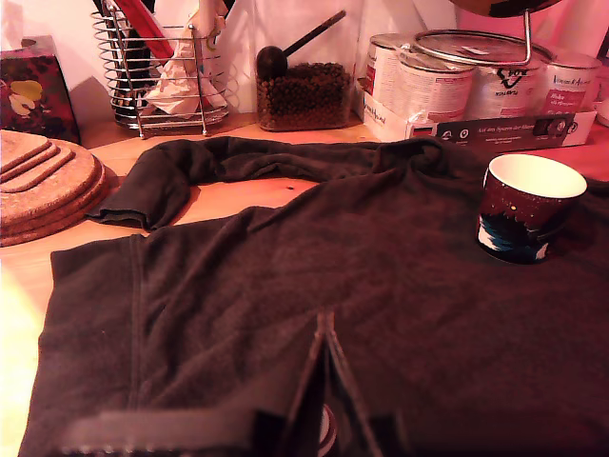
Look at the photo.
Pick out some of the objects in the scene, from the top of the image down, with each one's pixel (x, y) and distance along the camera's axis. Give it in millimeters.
1. tin can: [383, 60]; 609 mm
2. metal wire basket: [131, 70]; 566 mm
3. tin can: [564, 84]; 586 mm
4. clear container: [316, 89]; 629 mm
5. tin can: [431, 89]; 540 mm
6. crumpled paper bag: [176, 90]; 580 mm
7. tin can: [496, 91]; 567 mm
8. tissue box: [34, 95]; 498 mm
9. round cork trivet: [78, 175]; 446 mm
10. round cork trivet: [100, 187]; 459 mm
11. paper cup: [527, 199]; 370 mm
12. round cork trivet: [54, 227]; 414 mm
13. black sweatshirt: [474, 352]; 317 mm

